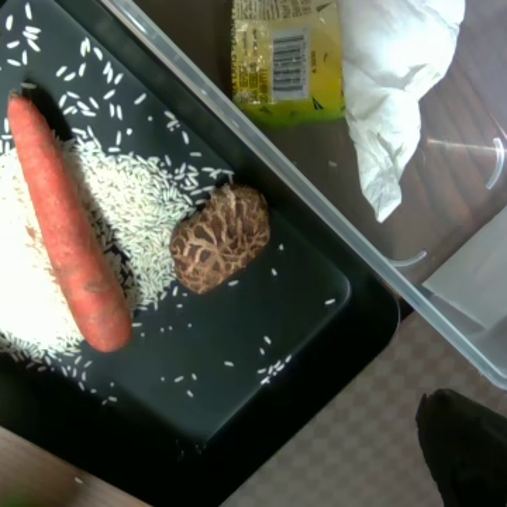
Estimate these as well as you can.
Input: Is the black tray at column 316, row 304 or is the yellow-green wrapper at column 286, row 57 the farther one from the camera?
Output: the black tray
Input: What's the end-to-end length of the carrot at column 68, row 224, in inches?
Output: 5.2 in
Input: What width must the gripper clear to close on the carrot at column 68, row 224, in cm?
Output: 2.4 cm
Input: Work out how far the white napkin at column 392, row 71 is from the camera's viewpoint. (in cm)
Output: 22.5 cm
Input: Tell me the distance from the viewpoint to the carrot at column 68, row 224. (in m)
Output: 0.220 m
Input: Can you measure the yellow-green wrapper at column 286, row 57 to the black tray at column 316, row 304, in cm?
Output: 15.1 cm
